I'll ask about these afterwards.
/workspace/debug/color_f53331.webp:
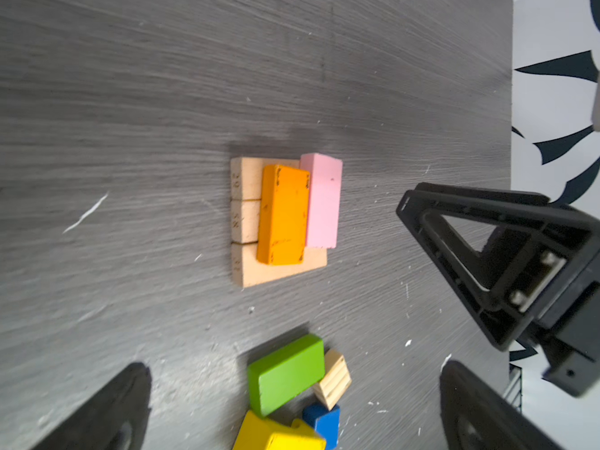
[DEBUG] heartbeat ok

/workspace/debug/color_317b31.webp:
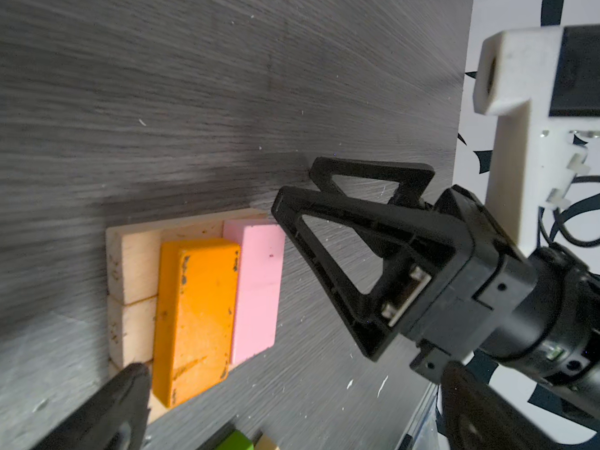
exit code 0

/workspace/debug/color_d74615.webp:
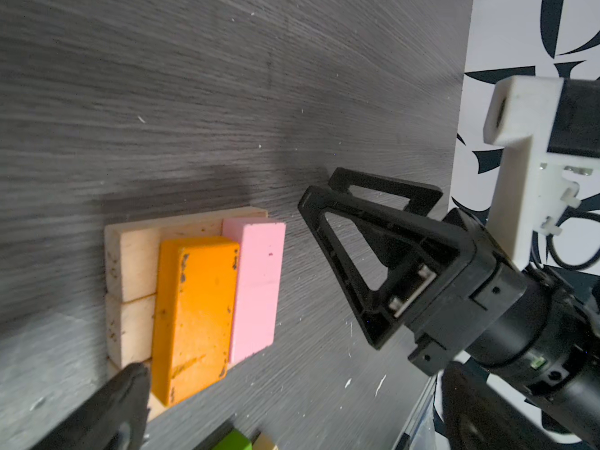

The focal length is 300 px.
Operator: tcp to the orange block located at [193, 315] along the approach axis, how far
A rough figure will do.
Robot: 26mm
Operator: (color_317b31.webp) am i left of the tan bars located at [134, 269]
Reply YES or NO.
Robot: NO
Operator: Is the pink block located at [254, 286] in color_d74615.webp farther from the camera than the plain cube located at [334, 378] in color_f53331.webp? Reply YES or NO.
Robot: NO
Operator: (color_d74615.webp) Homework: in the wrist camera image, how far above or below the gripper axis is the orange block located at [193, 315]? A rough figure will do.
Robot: 1mm up
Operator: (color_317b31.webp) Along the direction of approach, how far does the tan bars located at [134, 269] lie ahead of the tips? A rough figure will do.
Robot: 29mm
